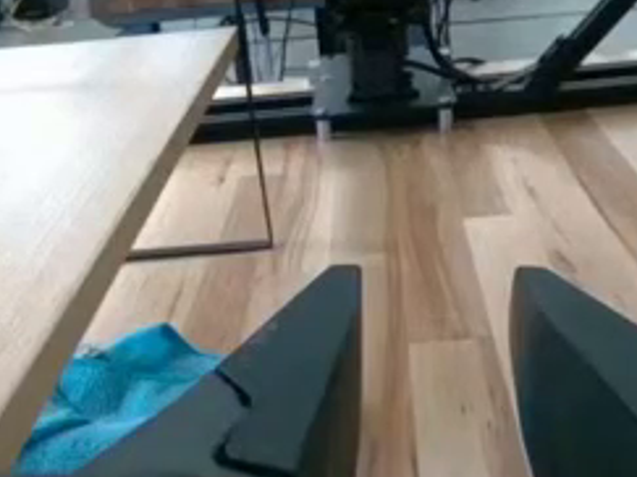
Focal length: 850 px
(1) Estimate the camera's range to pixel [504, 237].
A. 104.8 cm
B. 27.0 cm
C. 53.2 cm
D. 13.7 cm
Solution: C
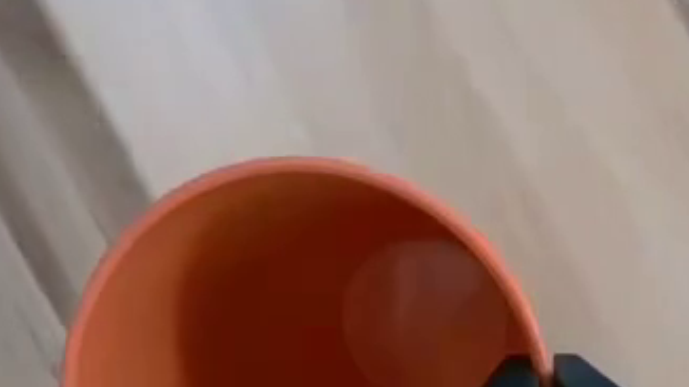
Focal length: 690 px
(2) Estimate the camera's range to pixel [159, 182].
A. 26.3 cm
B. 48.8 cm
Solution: A
